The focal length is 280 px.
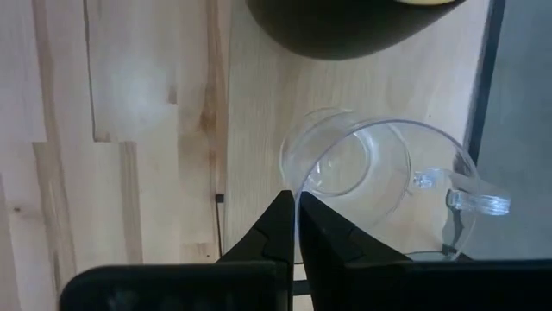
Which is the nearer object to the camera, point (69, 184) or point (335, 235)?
point (335, 235)

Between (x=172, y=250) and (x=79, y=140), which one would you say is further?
(x=172, y=250)

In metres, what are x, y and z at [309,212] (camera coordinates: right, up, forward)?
(0.011, -0.018, 0.087)

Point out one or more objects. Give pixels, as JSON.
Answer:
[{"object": "clear handle", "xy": [470, 203]}]

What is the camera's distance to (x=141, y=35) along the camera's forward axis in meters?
0.294

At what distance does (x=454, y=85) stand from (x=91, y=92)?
1.128 ft

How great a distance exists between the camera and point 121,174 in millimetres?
316

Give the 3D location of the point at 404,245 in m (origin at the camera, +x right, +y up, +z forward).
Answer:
(0.114, -0.080, 0.246)

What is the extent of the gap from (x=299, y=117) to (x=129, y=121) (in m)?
0.208

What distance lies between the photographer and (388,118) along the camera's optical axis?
213mm

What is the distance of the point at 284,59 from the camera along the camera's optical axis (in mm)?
190

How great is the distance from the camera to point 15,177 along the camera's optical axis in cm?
29.2

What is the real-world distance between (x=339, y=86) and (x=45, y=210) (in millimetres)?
335

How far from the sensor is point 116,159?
31.2cm

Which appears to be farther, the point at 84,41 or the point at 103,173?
the point at 103,173

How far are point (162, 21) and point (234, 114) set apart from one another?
182mm

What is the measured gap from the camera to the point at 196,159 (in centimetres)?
33.3

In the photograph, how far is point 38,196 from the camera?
30.1 cm
